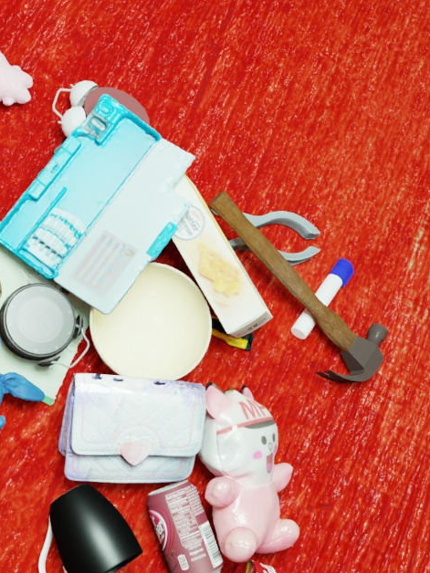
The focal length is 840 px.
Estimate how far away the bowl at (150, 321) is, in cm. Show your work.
Edges: (89, 320), (212, 320)
True span ≈ 15.2 cm
Span in the image = 212 - 89 = 123 px
Depth = focal length · true span / span in the image = 840 · 15.2 / 123 = 103.8 cm
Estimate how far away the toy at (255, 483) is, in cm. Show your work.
Edges: (214, 384), (234, 561)
True span ≈ 21.8 cm
Span in the image = √((234 - 214)² + (561 - 384)²) = 178 px
Depth = focal length · true span / span in the image = 840 · 21.8 / 178 = 102.9 cm
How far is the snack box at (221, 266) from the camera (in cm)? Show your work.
Edges: (174, 187), (258, 329)
True span ≈ 20.8 cm
Span in the image = √((258 - 174)² + (329 - 187)²) = 165 px
Depth = focal length · true span / span in the image = 840 · 20.8 / 165 = 105.9 cm
